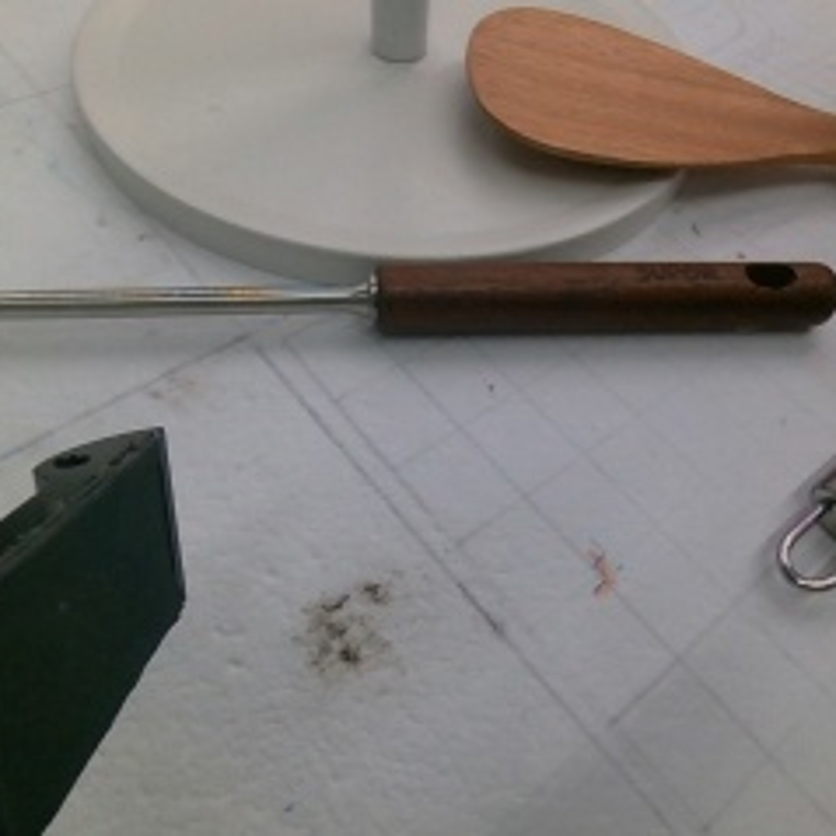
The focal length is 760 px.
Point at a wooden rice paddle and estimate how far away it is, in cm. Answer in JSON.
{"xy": [592, 92], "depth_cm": 23.6}
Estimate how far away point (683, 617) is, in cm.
16.2
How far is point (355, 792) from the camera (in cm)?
13.6
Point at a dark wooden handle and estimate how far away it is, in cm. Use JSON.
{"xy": [445, 299], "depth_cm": 18.9}
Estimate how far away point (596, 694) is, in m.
0.151
